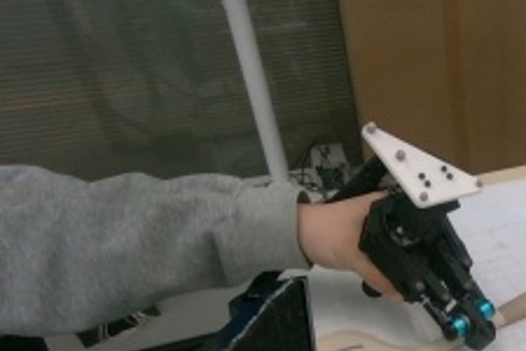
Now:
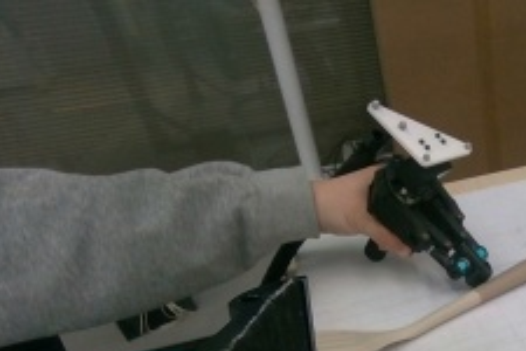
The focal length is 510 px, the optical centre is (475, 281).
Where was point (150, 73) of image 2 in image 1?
[110, 73]
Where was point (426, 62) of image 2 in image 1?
[396, 68]
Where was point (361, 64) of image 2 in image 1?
[329, 69]
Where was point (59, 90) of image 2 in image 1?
[10, 87]
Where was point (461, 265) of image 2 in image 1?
hidden
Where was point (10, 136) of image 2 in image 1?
out of view
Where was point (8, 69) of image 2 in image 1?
out of view
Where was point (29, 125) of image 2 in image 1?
out of view
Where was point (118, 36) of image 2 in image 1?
[75, 33]
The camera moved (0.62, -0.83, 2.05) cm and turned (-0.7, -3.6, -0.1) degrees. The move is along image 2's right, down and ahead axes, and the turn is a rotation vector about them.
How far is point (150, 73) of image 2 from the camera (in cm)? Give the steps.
Match in image 1: (110, 73)
Lens distortion: small
With the camera's turn undone = (110, 73) rotated by (0.7, 3.6, 0.1) degrees = (155, 74)
Shift in x = 155 - 150 = 5 px, too small to triangulate
Depth by eye: about 223.3 cm
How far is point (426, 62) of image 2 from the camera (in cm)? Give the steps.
Match in image 1: (396, 68)
Lens distortion: small
With the camera's turn undone = (396, 68) rotated by (0.7, 3.6, 0.1) degrees = (429, 62)
Shift in x = 429 - 426 = 3 px, too small to triangulate
Depth by eye: about 175.9 cm
